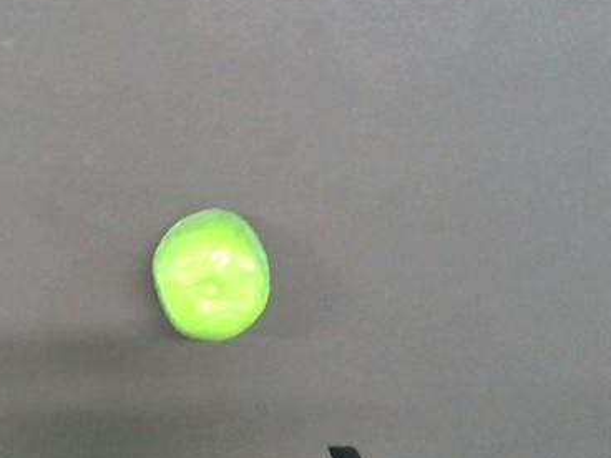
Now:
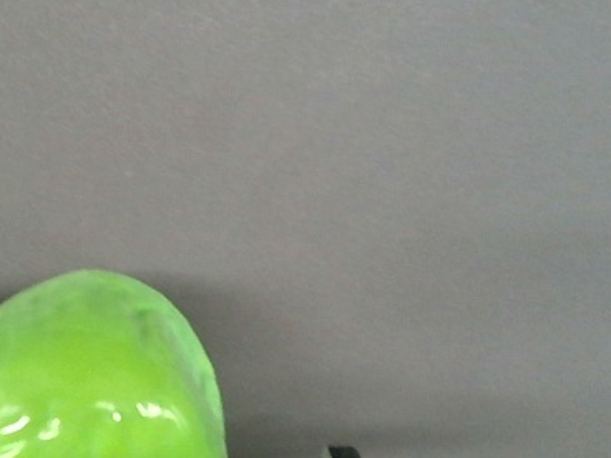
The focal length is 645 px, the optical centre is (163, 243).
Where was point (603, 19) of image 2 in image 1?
[468, 111]
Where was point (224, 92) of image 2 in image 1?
[284, 141]
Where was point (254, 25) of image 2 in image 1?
[299, 112]
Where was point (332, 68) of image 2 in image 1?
[334, 132]
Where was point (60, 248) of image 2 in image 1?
[207, 207]
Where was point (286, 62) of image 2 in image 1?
[312, 128]
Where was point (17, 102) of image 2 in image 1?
[193, 143]
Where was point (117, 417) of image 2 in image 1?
[233, 263]
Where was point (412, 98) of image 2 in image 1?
[372, 146]
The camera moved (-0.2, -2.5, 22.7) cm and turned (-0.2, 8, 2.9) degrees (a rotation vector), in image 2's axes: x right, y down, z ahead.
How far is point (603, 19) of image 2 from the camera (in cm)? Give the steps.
In image 1: (468, 111)
Lens distortion: small
With the camera's turn undone = (468, 111) rotated by (0.2, -8, -2.9) degrees = (358, 103)
Disparity in x = 358 − 603 = -245 px
Pixels from centre = 358 − 163 = 195 px
Depth = (focal length × move right − pixels from centre × move ahead) / disparity = (645 × (-0.2) − 195 × 22.7) / (-245) = (-129 − 4426.5) / (-245) = -4555.5 / (-245) = 18.6 cm
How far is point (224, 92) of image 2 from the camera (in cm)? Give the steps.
In image 1: (284, 141)
Lens distortion: small
With the camera's turn undone = (284, 141) rotated by (0.2, -8, -2.9) degrees = (187, 137)
Disparity in y = 137 − 92 = 45 px
Pixels from centre = 137 − 243 = -106 px
Depth = (focal length × move down − pixels from centre × move ahead) / disparity = (645 × (-2.5) − (-106) × 22.7) / 45 = (-1612.5 − (-2406.2)) / 45 = 793.7 / 45 = 17.6 cm
